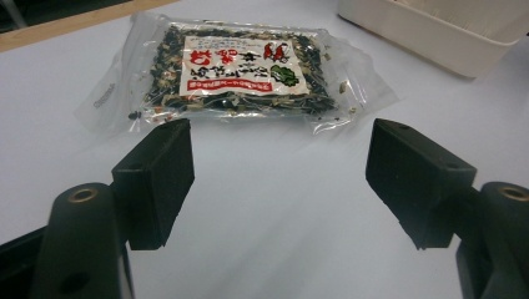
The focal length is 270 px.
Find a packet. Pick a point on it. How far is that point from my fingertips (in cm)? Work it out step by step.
Where the fingertips would meet: at (276, 138), depth ≈ 10.8 cm
Packet: at (197, 69), depth ≈ 26.0 cm
Ahead = object depth − fingertip depth = 26.0 − 10.8 = 15.2 cm
Right of the fingertips ≈ -6.9 cm
Down from the fingertips ≈ -7.3 cm
Total distance = √(ahead² + right² + down²) = √(15.2² + (-6.9)² + (-7.3)²) = 18.2 cm
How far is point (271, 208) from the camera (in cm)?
19.5
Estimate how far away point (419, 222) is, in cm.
8.0
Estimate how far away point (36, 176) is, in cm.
19.0
